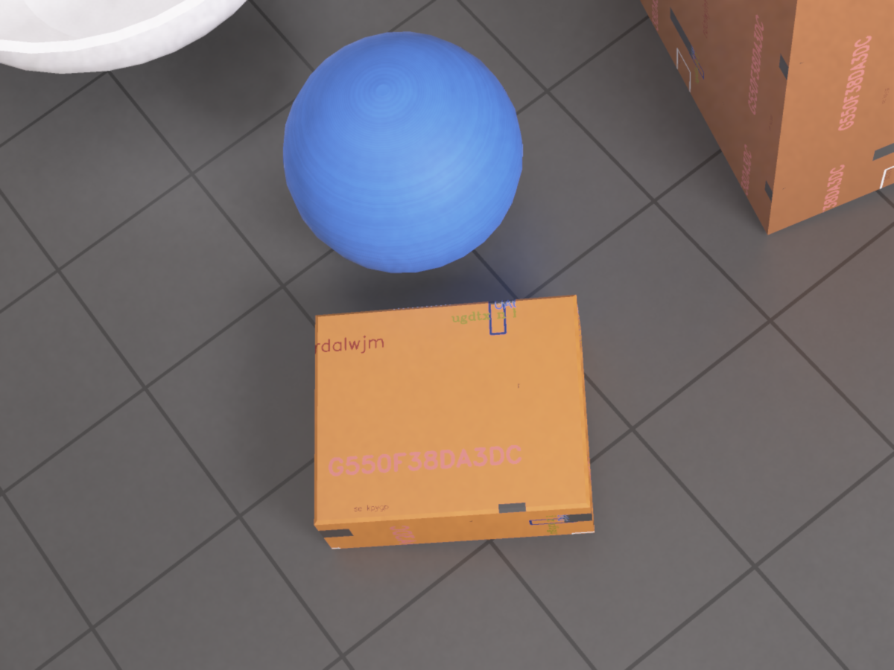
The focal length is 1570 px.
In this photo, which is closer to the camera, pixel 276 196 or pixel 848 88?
pixel 848 88

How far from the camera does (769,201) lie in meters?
0.37

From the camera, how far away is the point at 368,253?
359 millimetres

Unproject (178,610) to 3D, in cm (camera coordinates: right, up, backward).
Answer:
(-6.3, -6.4, -36.5)

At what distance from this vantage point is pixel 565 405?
0.35 m

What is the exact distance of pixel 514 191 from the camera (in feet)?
1.20

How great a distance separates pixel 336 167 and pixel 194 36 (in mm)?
72

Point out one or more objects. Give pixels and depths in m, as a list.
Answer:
- ball [402,152]: 0.343 m

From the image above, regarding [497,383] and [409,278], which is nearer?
[497,383]

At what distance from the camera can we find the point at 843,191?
0.38 metres

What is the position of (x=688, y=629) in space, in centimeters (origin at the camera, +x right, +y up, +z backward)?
(5.4, -6.5, -34.8)

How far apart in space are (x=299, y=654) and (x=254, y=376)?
7.0 centimetres

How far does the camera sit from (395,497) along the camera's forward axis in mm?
345

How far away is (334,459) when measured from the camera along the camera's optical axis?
1.151 ft

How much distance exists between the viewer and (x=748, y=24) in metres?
0.33

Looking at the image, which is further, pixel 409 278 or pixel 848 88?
pixel 409 278

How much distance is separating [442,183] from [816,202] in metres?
0.09
